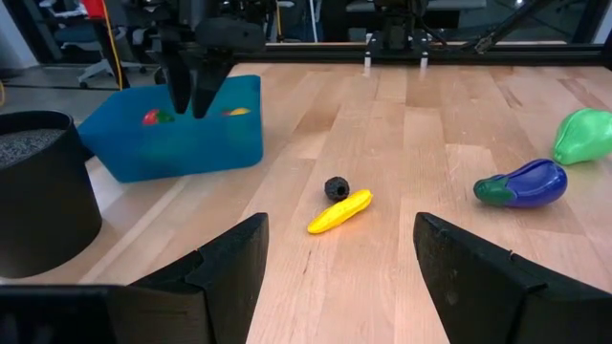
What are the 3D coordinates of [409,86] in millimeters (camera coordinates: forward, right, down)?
(510, 167, -147)

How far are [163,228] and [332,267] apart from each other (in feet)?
0.512

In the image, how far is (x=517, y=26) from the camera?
519 mm

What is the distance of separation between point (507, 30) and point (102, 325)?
0.666 m

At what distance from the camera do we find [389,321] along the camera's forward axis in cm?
19.3

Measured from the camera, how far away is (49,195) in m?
0.225

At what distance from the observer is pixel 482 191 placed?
25.8 centimetres

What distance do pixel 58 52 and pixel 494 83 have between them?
15.333ft

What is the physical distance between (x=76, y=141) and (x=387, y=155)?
29.2 cm

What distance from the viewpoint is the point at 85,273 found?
241 millimetres

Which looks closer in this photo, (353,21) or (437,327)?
(437,327)

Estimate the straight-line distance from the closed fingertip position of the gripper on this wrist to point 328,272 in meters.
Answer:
0.127

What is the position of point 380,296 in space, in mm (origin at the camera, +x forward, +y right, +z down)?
(208, 48, 82)

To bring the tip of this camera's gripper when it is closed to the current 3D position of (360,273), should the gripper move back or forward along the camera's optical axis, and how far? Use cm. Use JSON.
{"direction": "forward", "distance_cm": 11.4}

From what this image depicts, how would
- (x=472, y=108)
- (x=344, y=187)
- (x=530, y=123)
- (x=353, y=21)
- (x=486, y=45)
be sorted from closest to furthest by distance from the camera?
(x=344, y=187) < (x=530, y=123) < (x=472, y=108) < (x=486, y=45) < (x=353, y=21)

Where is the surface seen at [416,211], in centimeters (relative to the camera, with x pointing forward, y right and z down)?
(27.1, 9.4, 3.2)

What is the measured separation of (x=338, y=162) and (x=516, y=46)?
0.494 metres

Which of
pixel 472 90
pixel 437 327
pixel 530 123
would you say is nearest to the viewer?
pixel 437 327

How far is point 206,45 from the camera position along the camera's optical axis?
30.3 cm

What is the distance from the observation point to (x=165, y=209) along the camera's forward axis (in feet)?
0.974

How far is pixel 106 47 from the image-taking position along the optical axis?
2319 mm

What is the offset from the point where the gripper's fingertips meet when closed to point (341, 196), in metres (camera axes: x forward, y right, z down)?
(0.169, 0.020, 0.000)

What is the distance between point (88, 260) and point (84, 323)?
0.271m

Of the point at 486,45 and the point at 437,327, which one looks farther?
the point at 486,45

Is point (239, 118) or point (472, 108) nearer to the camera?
point (239, 118)

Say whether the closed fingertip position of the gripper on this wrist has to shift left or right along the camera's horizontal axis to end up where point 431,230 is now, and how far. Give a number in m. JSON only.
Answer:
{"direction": "right", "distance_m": 0.026}

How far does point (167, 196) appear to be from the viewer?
1.029ft
